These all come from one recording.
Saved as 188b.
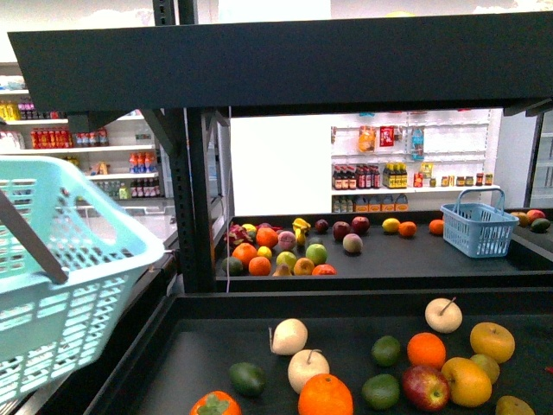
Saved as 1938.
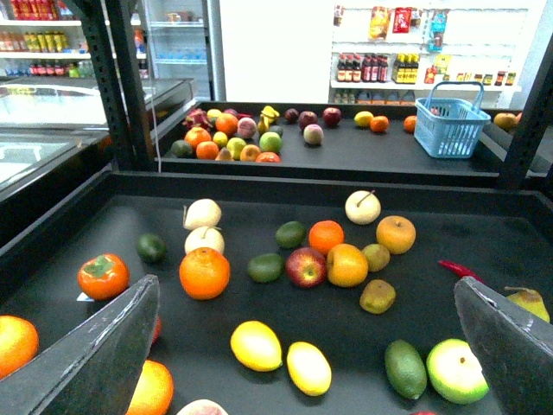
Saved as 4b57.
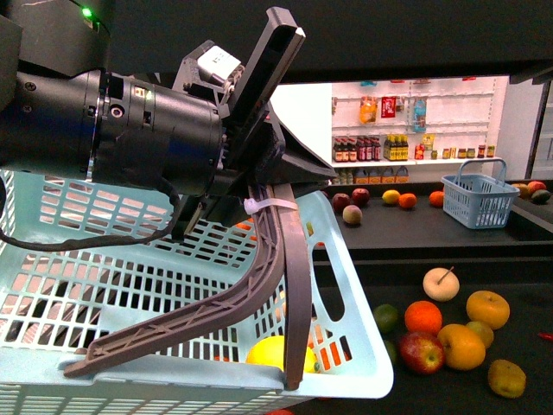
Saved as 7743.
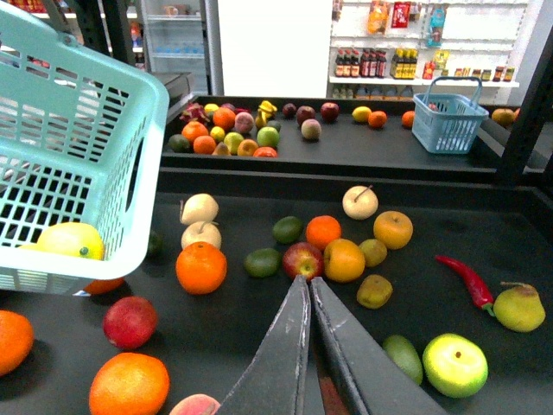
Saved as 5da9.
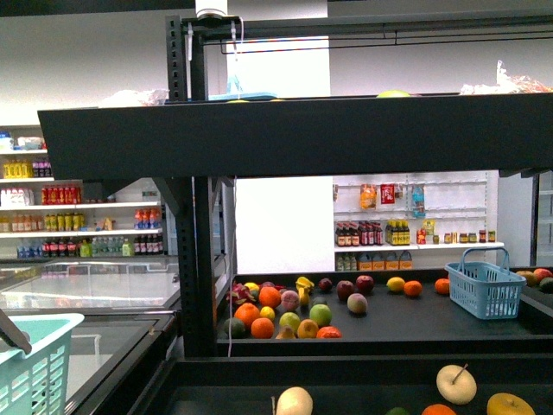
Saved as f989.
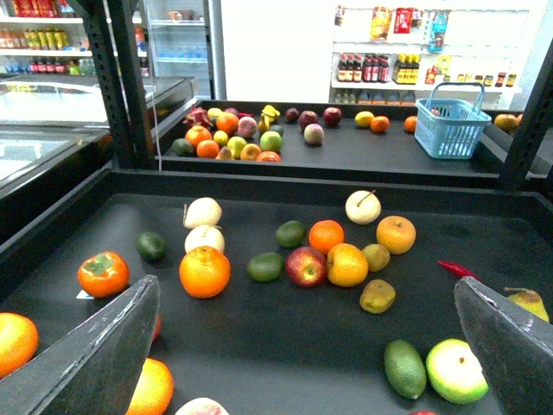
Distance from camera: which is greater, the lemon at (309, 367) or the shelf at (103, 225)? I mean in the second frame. the shelf
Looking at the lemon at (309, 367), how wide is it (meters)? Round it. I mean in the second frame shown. 0.06m
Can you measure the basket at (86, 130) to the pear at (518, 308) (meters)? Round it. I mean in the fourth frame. 0.73m
